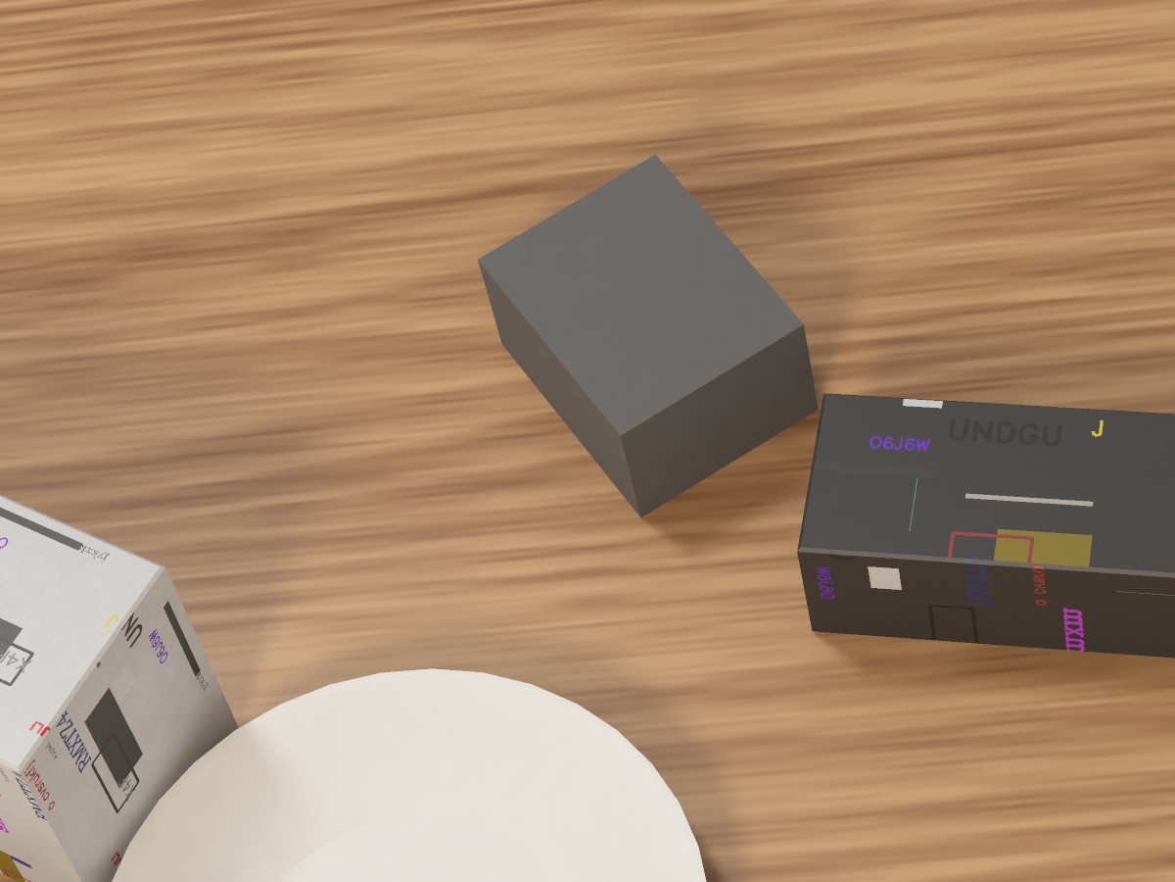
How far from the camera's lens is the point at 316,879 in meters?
0.843

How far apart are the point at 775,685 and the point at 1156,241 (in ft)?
0.516

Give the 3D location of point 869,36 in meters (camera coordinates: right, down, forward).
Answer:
(0.075, -0.108, 0.967)

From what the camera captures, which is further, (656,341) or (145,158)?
(145,158)

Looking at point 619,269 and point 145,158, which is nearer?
point 619,269

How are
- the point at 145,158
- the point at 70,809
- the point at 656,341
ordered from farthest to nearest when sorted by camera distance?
1. the point at 145,158
2. the point at 656,341
3. the point at 70,809

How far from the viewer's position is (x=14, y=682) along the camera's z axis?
0.801 m

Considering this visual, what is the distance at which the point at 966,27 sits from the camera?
963 millimetres

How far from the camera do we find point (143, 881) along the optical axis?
0.835 m

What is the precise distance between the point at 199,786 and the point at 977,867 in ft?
0.596

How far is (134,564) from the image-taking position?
81.4 cm

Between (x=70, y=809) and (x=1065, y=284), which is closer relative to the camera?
(x=70, y=809)

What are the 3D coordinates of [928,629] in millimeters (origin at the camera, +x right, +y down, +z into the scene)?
(80, 44, 854)

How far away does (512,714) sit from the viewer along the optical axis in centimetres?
84.6

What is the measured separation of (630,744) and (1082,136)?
21.6 centimetres

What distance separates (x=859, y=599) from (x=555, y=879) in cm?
9.7

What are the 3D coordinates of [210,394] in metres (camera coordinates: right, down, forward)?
(-0.097, -0.012, 0.932)

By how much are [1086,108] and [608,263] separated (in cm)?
14.1

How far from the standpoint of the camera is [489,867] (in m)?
0.838

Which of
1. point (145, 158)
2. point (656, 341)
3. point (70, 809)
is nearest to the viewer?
point (70, 809)

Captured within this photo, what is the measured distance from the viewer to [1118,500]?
0.829 meters

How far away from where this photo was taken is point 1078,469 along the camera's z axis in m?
0.836

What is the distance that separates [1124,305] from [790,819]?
164mm
